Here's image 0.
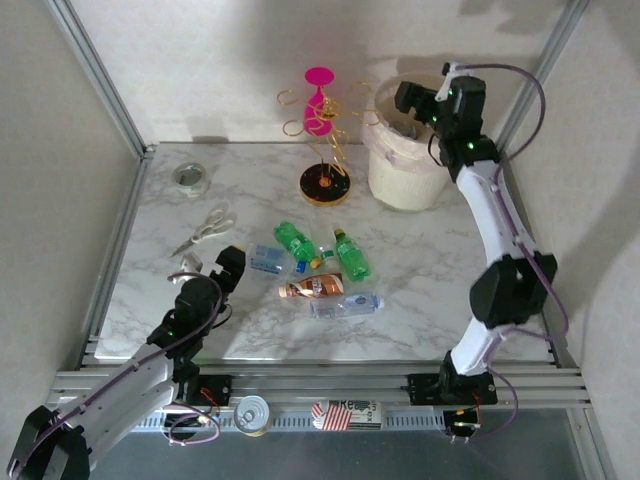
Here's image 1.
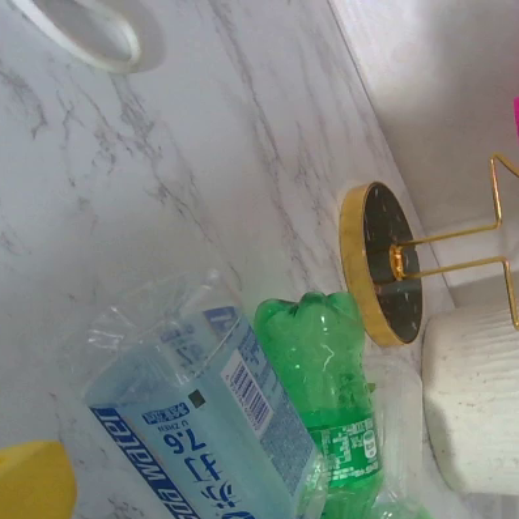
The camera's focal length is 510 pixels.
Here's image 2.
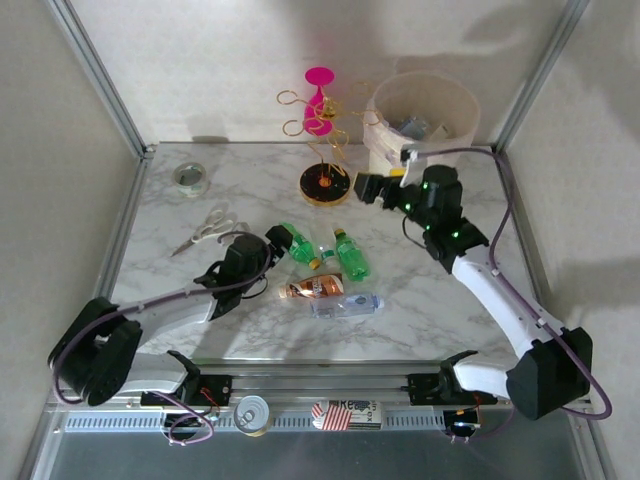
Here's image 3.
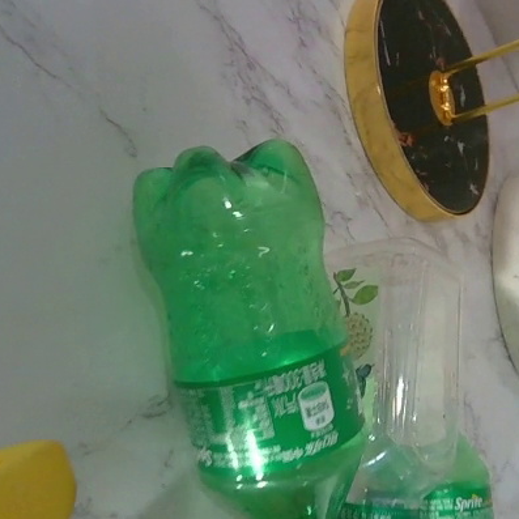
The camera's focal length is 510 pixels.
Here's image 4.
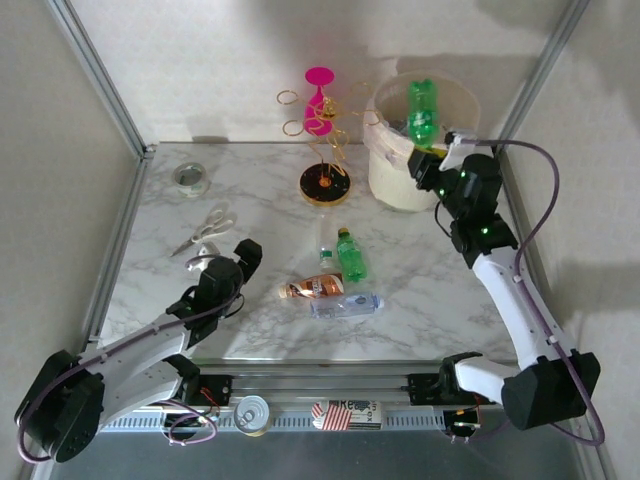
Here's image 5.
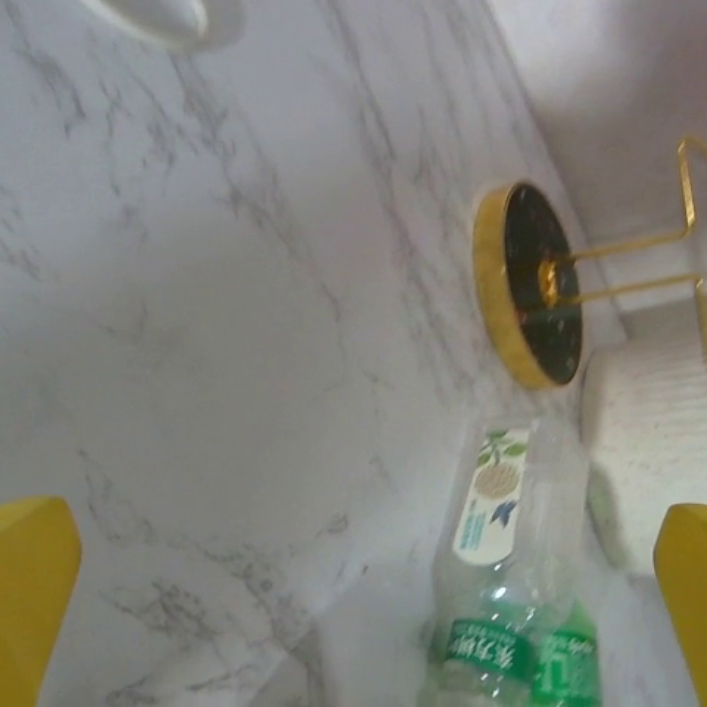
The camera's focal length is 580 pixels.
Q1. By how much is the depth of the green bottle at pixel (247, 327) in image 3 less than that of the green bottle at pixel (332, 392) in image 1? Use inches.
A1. 4.3 inches

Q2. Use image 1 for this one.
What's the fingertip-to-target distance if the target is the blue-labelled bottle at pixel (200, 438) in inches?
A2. About 3.6 inches

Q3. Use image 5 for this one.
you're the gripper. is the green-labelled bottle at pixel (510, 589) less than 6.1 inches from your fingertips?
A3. No

